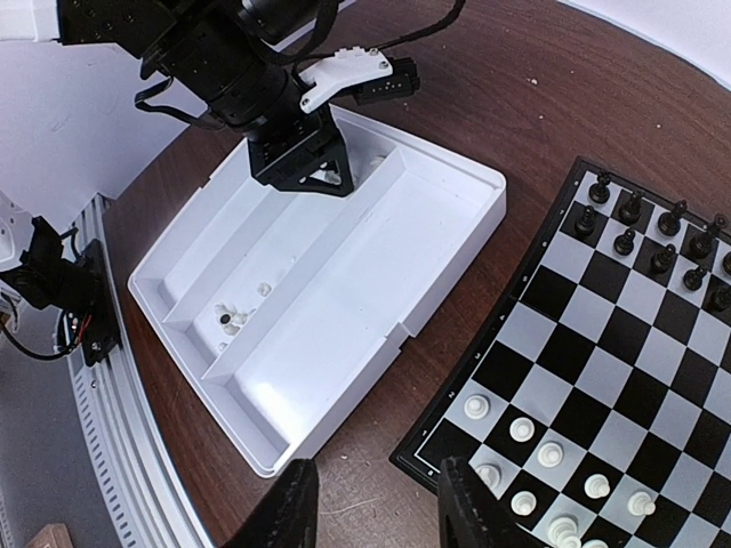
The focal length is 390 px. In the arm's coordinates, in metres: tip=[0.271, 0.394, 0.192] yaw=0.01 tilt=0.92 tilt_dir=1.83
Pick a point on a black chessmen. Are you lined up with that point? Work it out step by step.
Black chessmen: at (668, 223)
Where the gripper would land if it went straight down: (456, 460)
Offset right in the picture ≈ 0.185 m
Offset up in the picture ≈ 0.142 m
Picture right, in the arm's axes = (cos(yaw), sin(yaw)) = (cos(0.01), sin(0.01)) = (1.000, 0.010)
Picture up, in the arm's axes = (-sin(yaw), cos(yaw)) = (-0.010, 1.000)
Move = offset right × picture right + offset up × picture up = 0.185 × (1.000, 0.010) + 0.142 × (-0.010, 1.000) = (0.184, 0.144) m
New position = tip + move = (0.271, 0.394) + (0.184, 0.144) = (0.455, 0.538) m
Length of the move = √(0.184² + 0.144²) = 0.234 m
Lined up (within 0.02 m)? 0.234 ≥ 0.02, so no
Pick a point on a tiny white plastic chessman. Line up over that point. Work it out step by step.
Tiny white plastic chessman: at (475, 405)
Where the gripper would land if it went straight down: (456, 460)
Offset right in the picture ≈ 0.017 m
Offset up in the picture ≈ 0.035 m
Picture right, in the arm's axes = (cos(yaw), sin(yaw)) = (cos(0.01), sin(0.01)) = (1.000, 0.010)
Picture up, in the arm's axes = (-sin(yaw), cos(yaw)) = (-0.010, 1.000)
Move = offset right × picture right + offset up × picture up = 0.017 × (1.000, 0.010) + 0.035 × (-0.010, 1.000) = (0.017, 0.035) m
New position = tip + move = (0.271, 0.394) + (0.017, 0.035) = (0.288, 0.429) m
Length of the move = √(0.017² + 0.035²) = 0.039 m
Already lined up (within 0.02 m)? 0.039 ≥ 0.02, so no
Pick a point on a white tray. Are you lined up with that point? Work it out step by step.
White tray: at (359, 267)
Where the gripper would land if it went straight down: (456, 460)
Offset right in the picture ≈ -0.067 m
Offset up in the picture ≈ 0.156 m
Picture right, in the arm's axes = (cos(yaw), sin(yaw)) = (cos(0.01), sin(0.01)) = (1.000, 0.010)
Picture up, in the arm's axes = (-sin(yaw), cos(yaw)) = (-0.010, 1.000)
Move = offset right × picture right + offset up × picture up = -0.067 × (1.000, 0.010) + 0.156 × (-0.010, 1.000) = (-0.069, 0.155) m
New position = tip + move = (0.271, 0.394) + (-0.069, 0.155) = (0.202, 0.549) m
Length of the move = √((-0.069)² + 0.155²) = 0.170 m
Lined up (within 0.02 m)? 0.170 ≥ 0.02, so no
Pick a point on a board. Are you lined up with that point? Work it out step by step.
Board: at (597, 347)
Where the gripper would land if it went straight down: (456, 460)
Offset right in the picture ≈ 0.105 m
Offset up in the picture ≈ 0.063 m
Picture right, in the arm's axes = (cos(yaw), sin(yaw)) = (cos(0.01), sin(0.01)) = (1.000, 0.010)
Picture up, in the arm's axes = (-sin(yaw), cos(yaw)) = (-0.010, 1.000)
Move = offset right × picture right + offset up × picture up = 0.105 × (1.000, 0.010) + 0.063 × (-0.010, 1.000) = (0.104, 0.064) m
New position = tip + move = (0.271, 0.394) + (0.104, 0.064) = (0.375, 0.458) m
Length of the move = √(0.104² + 0.064²) = 0.122 m
Lined up (within 0.02 m)? 0.122 ≥ 0.02, so no
